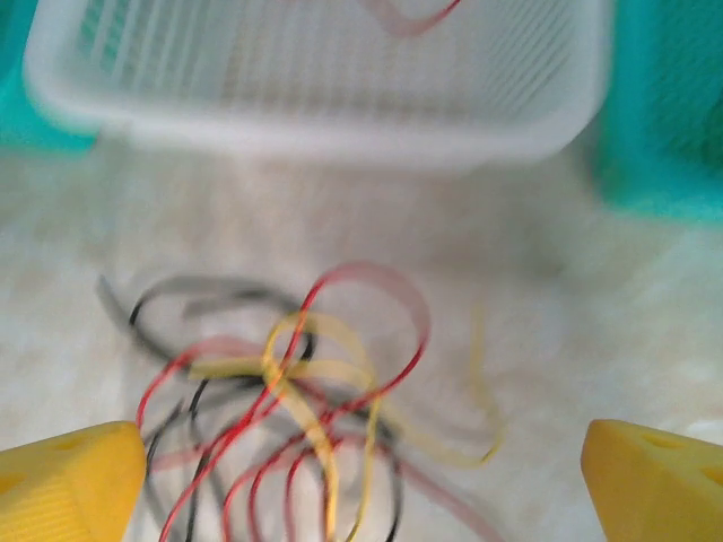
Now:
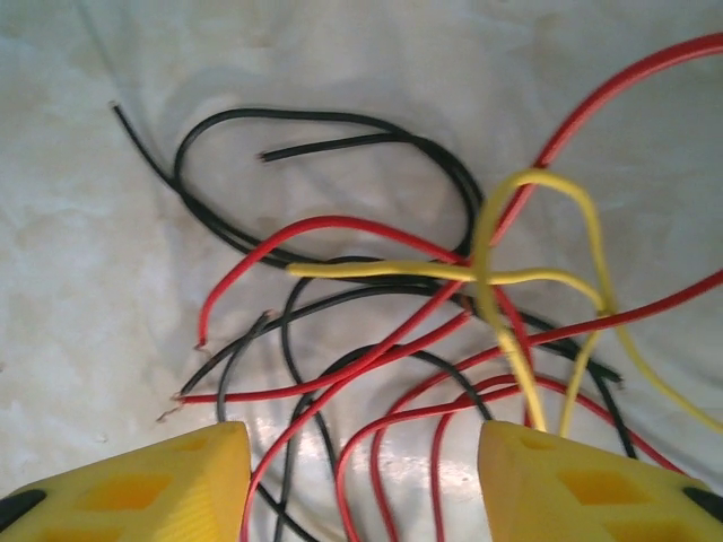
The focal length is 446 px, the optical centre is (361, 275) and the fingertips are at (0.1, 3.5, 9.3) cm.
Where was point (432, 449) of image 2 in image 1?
[286, 491]
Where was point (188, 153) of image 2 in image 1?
[142, 305]
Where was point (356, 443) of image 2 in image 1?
[238, 491]
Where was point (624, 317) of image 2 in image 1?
[383, 389]
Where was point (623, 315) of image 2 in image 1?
[382, 388]
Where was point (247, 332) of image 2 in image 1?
[168, 420]
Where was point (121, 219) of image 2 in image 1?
[92, 351]
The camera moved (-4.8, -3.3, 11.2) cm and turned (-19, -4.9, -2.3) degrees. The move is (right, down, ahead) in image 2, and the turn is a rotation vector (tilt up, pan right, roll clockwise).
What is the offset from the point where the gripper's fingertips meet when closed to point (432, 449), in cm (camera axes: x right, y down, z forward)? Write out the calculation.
Same point in image 1: (286, 491)
Lens distortion: small
Without the rotation = (286, 491) rotated by (19, 4.9, 2.3) degrees = (325, 325)
Parallax in y = 325 − 449 = -124 px
Pixels from centre = 325 − 275 = 50 px
Depth = (focal length × move down − pixels from centre × move ahead) / parallax = (446 × (-3.3) − 50 × 11.2) / (-124) = (-1471.8 − 560) / (-124) = -2031.8 / (-124) = 16.4 cm
Right of the camera = (x − centre x) × depth / focal length = (432 − 361) × 16.4 / 446 = 2.6 cm
Down from the camera = (y − centre y) × depth / focal length = (449 − 275) × 16.4 / 446 = 6.4 cm
From the fingertips = (right, down, depth) − fingertips = (2.6, 6.4, 16.4) − (0.1, 3.5, 9.3) = (2.5, 2.9, 7.1) cm
Between the fingers? no
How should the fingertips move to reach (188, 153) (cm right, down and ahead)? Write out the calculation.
Same point in image 1: (142, 305)
Lens distortion: small
Without the rotation = (142, 305) rotated by (19, 4.9, 2.3) degrees = (183, 148)
Parallax in x = 183 − 188 = -5 px, too small to triangulate
Estimated depth ≈ 17.5 cm
Right of the camera ≈ -6.9 cm
Down from the camera ≈ -4.9 cm
From the fingertips = (right, down, depth) − fingertips = (-6.9, -4.9, 17.5) − (0.1, 3.5, 9.3) = (-7.0, -8.4, 8.2) cm
Between the fingers? no
